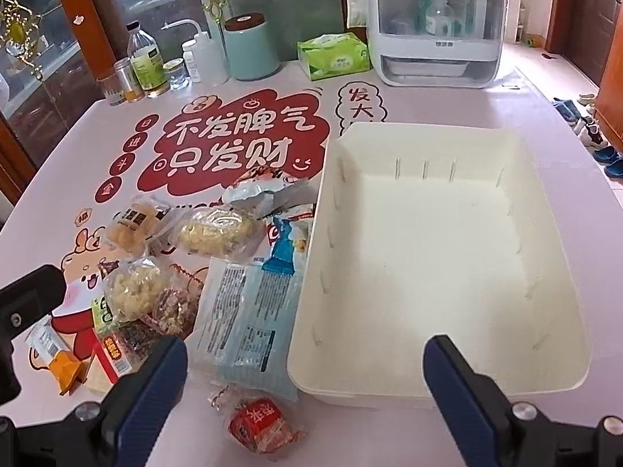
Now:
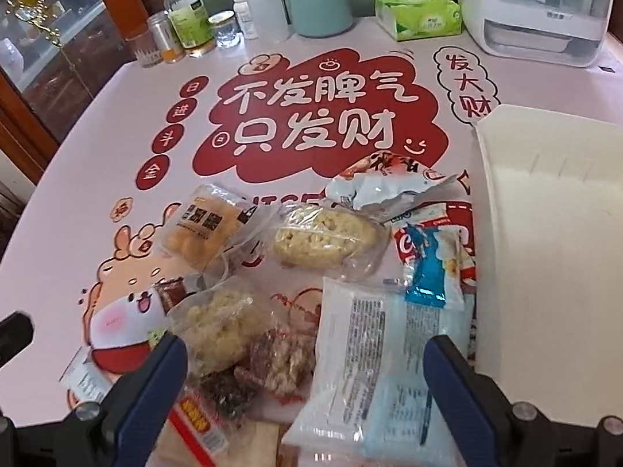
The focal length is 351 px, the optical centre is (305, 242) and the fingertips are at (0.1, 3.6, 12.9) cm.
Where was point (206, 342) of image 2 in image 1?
[125, 298]
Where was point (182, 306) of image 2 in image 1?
[112, 275]
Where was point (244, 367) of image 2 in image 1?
[149, 315]
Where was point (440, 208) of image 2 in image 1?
[307, 207]
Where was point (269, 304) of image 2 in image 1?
[169, 273]
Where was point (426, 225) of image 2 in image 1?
[291, 219]
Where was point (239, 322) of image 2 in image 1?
[149, 286]
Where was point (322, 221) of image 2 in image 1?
[215, 217]
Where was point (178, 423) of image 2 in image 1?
[100, 353]
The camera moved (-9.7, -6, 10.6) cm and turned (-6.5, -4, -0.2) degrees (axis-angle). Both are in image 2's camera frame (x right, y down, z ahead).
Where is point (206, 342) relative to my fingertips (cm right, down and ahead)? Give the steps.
Same point in image 1: (125, 298)
Lens distortion: noticeable, but triangulation still works here
Corrected for the turn = (125, 298) rotated by (6.5, 4, 0.2) degrees = (157, 256)
Shift in y = 256 - 342 = -86 px
Pixels from centre = 256 - 242 = 14 px
Depth = (focal length × move down - pixels from centre × move ahead) / shift = (351 × (-6) - 14 × 10.6) / (-86) = (-2106 - 148.4) / (-86) = -2254.4 / (-86) = 26.2 cm
Right of the camera ≈ -7.8 cm
Down from the camera ≈ 7.9 cm
From the fingertips = (right, down, depth) - fingertips = (-7.8, 7.9, 26.2) - (0.1, 3.6, 12.9) = (-7.9, 4.3, 13.3) cm
Would closing now pinch that exact spot? no
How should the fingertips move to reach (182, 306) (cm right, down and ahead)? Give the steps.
Same point in image 1: (112, 275)
Lens distortion: noticeable, but triangulation still works here
Corrected for the turn = (112, 275) rotated by (6.5, 4, 0.2) degrees = (143, 234)
Shift in y = 234 - 306 = -72 px
Pixels from centre = 234 - 242 = -8 px
Depth = (focal length × move down - pixels from centre × move ahead) / shift = (351 × (-6) - (-8) × 10.6) / (-72) = (-2106 - (-84.8)) / (-72) = -2021.2 / (-72) = 28.1 cm
Right of the camera ≈ -10.4 cm
Down from the camera ≈ 5.4 cm
From the fingertips = (right, down, depth) - fingertips = (-10.4, 5.4, 28.1) - (0.1, 3.6, 12.9) = (-10.5, 1.8, 15.2) cm
Would closing now pinch that exact spot? no
